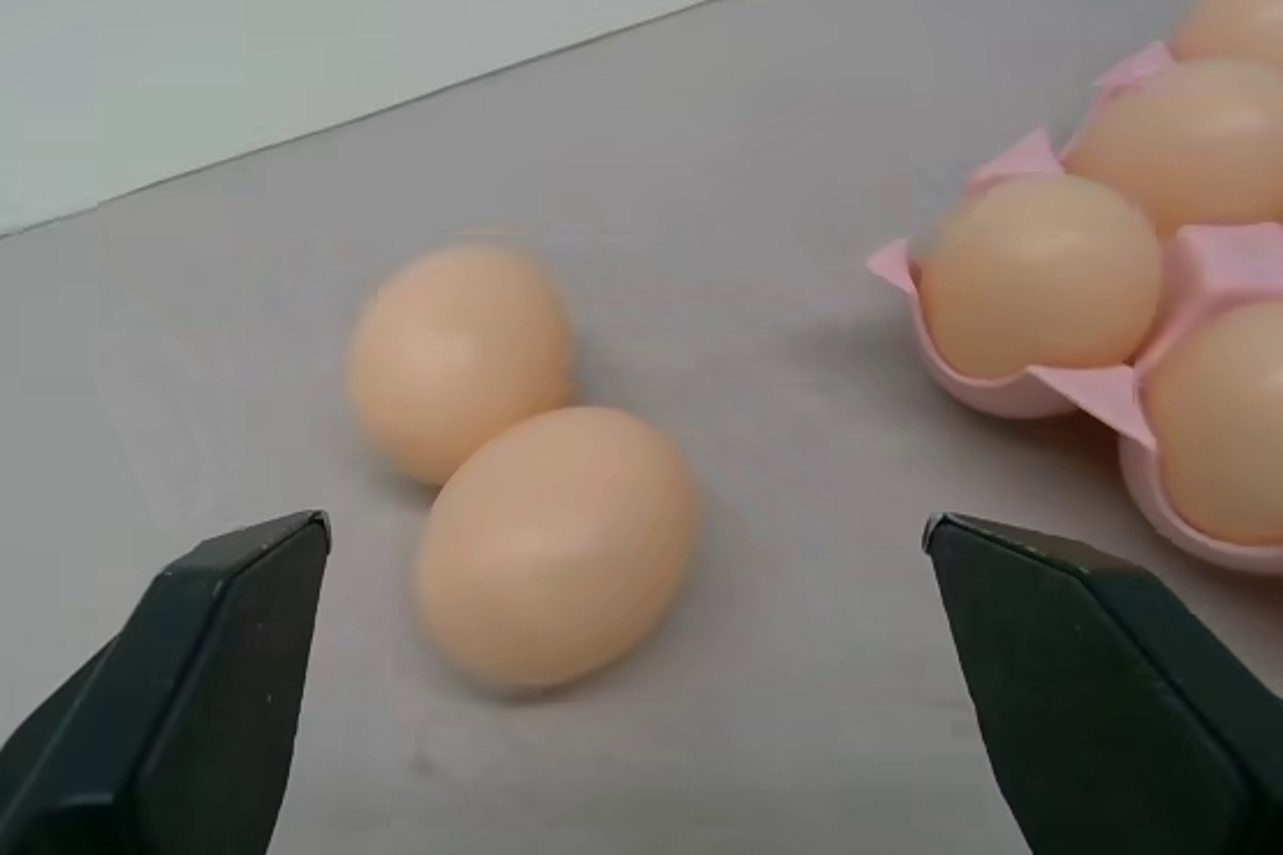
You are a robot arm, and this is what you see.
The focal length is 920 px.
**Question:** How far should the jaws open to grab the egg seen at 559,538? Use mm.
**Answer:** 48

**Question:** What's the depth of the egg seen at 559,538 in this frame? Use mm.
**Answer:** 131

